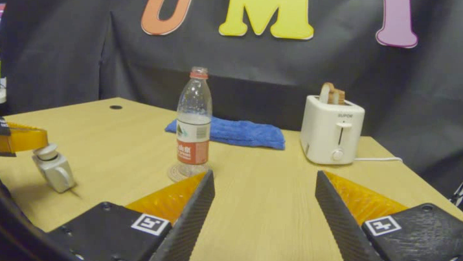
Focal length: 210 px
Before the grasp: does the bottle at x=193, y=124 fit within a 0.098 m grip aperture? If something is missing from the image, reply "null".
yes
Give the pixel coordinates of a white toaster. If something is missing from the image, reply "null".
x=331, y=130
